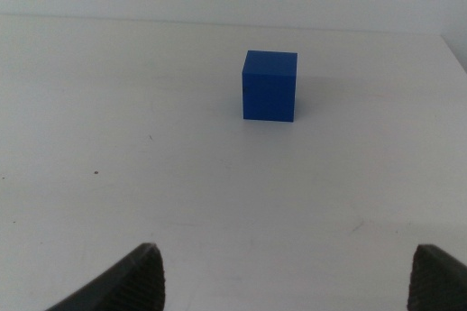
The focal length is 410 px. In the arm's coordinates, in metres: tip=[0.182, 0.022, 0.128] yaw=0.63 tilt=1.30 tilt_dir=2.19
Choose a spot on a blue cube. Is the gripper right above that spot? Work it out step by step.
Blue cube: at (271, 85)
Where the gripper would land: below the picture
Gap right in the picture: about -0.002 m
Gap up in the picture: about 0.277 m
Picture right, in the arm's axes = (cos(yaw), sin(yaw)) = (cos(0.63), sin(0.63)) = (0.808, 0.589)
Picture up, in the arm's axes = (-sin(yaw), cos(yaw)) = (-0.589, 0.808)
Move = gap right * picture right + gap up * picture up = -0.002 * (0.808, 0.589) + 0.277 * (-0.589, 0.808) = (-0.165, 0.223) m
New position = tip + move = (0.182, 0.022) + (-0.165, 0.223) = (0.017, 0.245) m
Length of the move = sqrt((-0.165)^2 + 0.223^2) = 0.277 m
Lined up (within 0.02 m)? 0.277 >= 0.02, so no
